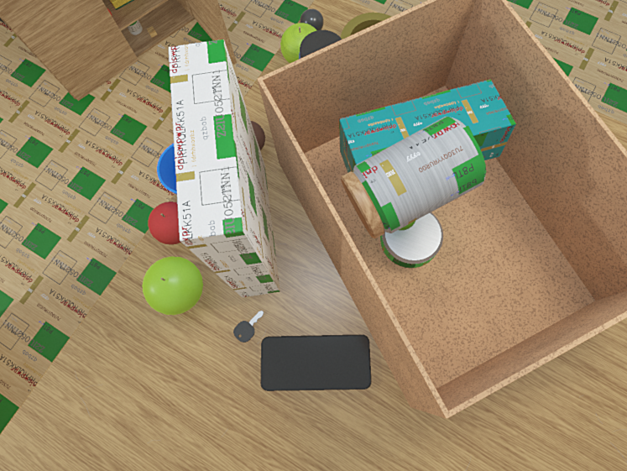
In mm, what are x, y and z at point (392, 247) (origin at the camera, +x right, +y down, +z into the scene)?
(109, 16, 668)

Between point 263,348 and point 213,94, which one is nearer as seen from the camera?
point 213,94

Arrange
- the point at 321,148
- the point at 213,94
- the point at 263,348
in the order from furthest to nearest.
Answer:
the point at 321,148, the point at 263,348, the point at 213,94

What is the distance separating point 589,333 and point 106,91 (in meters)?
1.747

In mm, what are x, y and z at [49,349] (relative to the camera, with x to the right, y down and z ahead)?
(-801, 347, 1484)

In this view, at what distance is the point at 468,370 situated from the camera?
650mm

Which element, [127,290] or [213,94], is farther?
[127,290]

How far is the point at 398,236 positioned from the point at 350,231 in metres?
0.076

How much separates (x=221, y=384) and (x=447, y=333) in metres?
0.316

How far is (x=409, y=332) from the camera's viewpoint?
2.190ft

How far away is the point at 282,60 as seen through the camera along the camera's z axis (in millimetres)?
809

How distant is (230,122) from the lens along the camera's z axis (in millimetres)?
449

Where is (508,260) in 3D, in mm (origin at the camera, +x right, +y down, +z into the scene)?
(277, 36, 690)

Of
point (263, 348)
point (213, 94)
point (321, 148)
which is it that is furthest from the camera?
point (321, 148)

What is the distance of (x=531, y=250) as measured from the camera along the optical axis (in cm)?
69.3

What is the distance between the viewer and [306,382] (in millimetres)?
650

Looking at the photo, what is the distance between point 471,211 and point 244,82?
123.2 cm

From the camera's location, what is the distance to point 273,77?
548mm

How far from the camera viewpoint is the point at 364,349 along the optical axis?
659mm

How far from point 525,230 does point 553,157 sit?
0.432ft

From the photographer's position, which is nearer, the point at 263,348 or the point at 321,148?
the point at 263,348

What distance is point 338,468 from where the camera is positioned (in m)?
0.625

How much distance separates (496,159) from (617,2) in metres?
1.505
